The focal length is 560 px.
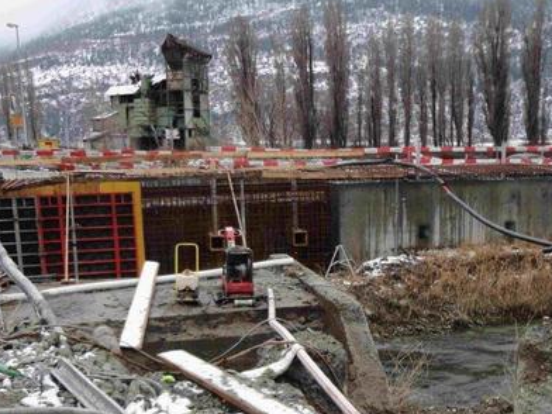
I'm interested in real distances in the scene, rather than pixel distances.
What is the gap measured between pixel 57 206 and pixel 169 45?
82.8 feet

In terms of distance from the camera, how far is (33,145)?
4192 cm

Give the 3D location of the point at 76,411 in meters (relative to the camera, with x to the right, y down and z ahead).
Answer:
(-1.37, 1.42, 3.94)

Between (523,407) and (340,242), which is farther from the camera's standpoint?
(340,242)

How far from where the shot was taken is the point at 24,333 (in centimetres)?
574

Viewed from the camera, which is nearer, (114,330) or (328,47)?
(114,330)

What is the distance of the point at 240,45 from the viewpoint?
108 ft

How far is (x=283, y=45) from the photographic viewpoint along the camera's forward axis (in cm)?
4122

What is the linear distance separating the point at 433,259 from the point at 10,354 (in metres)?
10.3

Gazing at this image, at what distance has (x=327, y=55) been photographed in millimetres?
34625

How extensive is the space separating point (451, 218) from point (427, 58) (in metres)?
29.9

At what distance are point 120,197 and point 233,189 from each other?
253cm

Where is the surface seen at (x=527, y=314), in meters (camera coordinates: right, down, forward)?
(5.95, 2.55, 12.92)

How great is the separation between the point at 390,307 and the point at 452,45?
33.7 m

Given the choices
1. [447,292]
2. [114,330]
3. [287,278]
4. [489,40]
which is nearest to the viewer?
[114,330]

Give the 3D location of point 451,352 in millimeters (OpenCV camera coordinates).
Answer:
(3587, 2981, 11238)

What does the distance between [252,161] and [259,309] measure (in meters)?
12.6

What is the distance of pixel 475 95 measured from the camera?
41.3 meters

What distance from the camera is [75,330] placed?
6.09 m

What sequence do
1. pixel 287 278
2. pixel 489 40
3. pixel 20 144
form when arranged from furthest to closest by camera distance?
pixel 20 144
pixel 489 40
pixel 287 278

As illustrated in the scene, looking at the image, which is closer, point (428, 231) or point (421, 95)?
point (428, 231)

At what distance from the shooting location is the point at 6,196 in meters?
11.1

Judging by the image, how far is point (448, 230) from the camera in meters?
14.5
